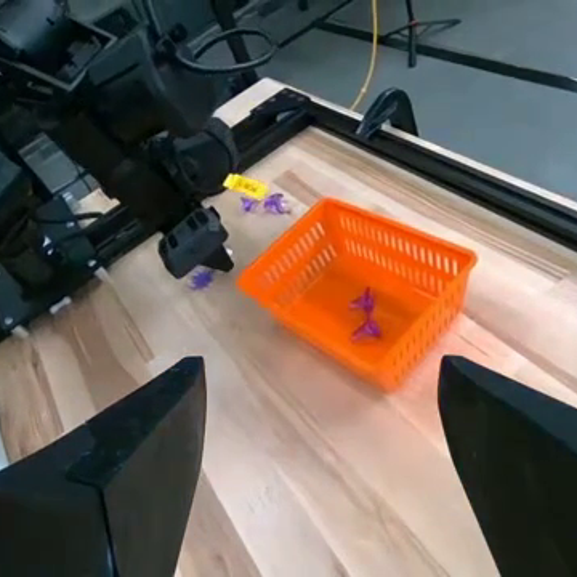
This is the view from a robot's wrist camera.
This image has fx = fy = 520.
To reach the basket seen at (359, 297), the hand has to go right.
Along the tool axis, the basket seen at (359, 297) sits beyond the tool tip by 307 mm.
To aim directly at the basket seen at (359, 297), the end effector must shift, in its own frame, down.
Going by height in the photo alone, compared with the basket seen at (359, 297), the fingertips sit lower.
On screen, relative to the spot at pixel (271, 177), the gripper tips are lower.
